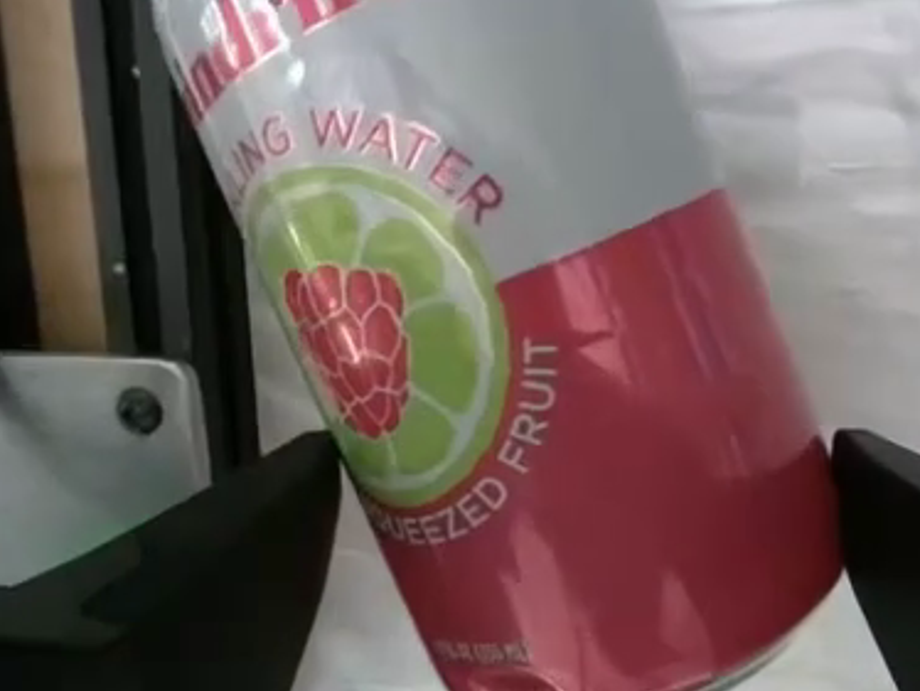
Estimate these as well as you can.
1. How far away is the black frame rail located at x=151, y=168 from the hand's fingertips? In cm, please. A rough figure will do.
10 cm in a straight line.
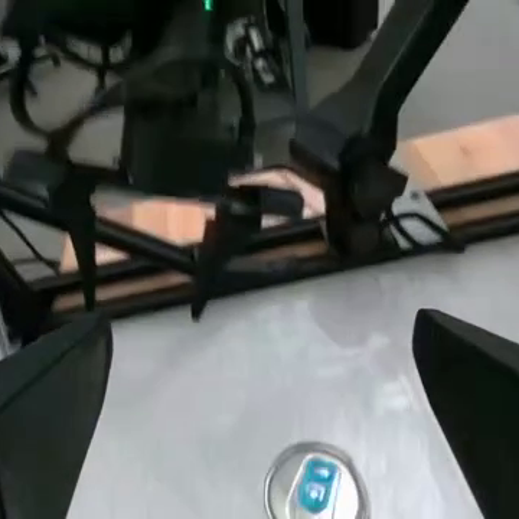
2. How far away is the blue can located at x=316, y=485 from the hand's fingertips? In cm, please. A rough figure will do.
16 cm in a straight line.
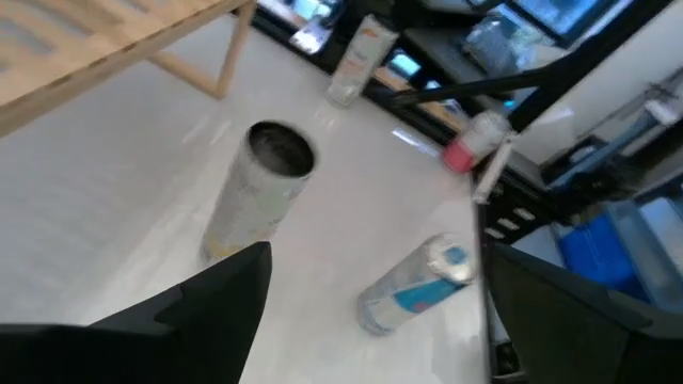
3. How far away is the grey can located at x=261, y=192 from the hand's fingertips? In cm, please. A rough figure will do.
15 cm in a straight line.
